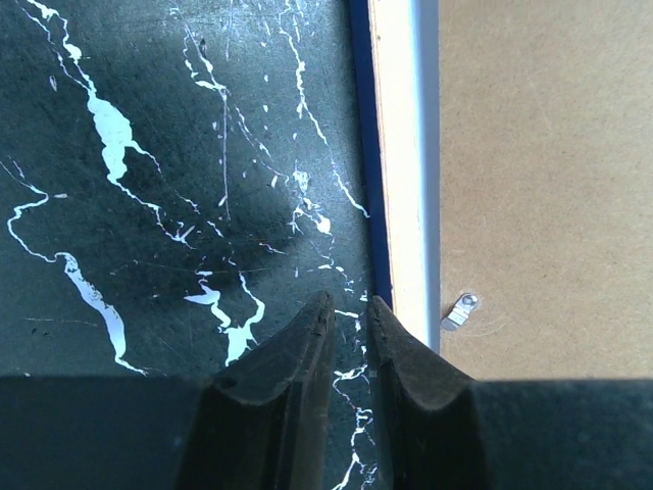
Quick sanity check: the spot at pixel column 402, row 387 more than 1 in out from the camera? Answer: yes
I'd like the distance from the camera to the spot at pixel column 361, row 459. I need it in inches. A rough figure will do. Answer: approx. 10 in
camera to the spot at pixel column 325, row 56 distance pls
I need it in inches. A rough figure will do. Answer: approx. 7 in
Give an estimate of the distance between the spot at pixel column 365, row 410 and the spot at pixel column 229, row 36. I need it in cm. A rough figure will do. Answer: approx. 19 cm
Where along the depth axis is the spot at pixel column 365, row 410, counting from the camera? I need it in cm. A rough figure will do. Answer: approx. 23 cm
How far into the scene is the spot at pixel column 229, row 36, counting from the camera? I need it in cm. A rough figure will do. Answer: approx. 15 cm
